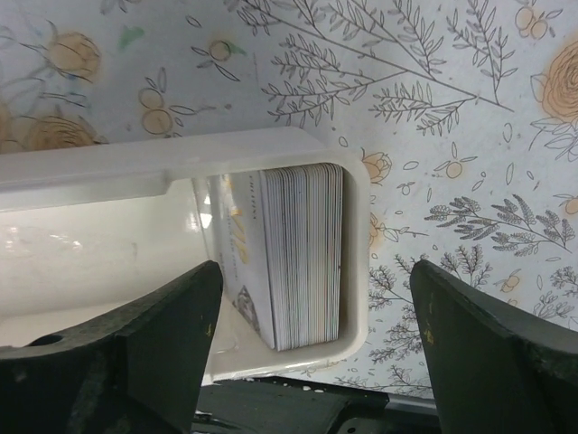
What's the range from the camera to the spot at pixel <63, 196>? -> Estimated at 12.5 cm.
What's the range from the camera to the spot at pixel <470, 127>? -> Estimated at 19.6 cm.
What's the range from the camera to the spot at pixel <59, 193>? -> Estimated at 12.4 cm.
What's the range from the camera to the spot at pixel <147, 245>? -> Estimated at 20.6 cm.
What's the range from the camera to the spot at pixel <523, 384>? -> Estimated at 6.5 cm.
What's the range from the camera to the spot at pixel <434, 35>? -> Estimated at 17.4 cm.
